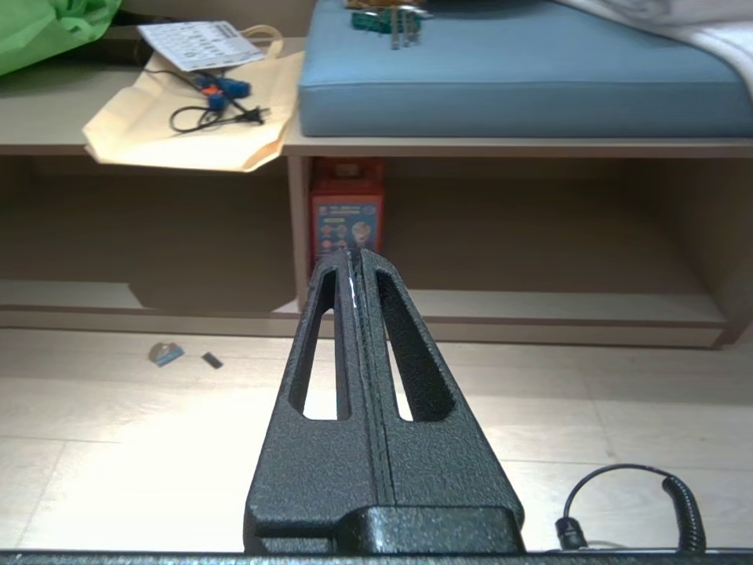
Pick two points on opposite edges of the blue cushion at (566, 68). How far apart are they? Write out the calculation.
Actual size ≈ 58.9 cm
Edge pixels: (303, 68), (732, 68)
Size in the image = 732 - 303 = 429 px
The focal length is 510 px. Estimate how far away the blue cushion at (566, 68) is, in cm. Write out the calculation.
Depth = focal length × actual size / size in the image = 510 × 58.9 / 429 = 70.0 cm
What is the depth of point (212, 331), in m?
1.045
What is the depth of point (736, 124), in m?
0.722
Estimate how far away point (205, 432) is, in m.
0.892
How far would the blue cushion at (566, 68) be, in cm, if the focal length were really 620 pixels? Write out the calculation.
Depth = focal length × actual size / size in the image = 620 × 58.9 / 429 = 85.1 cm
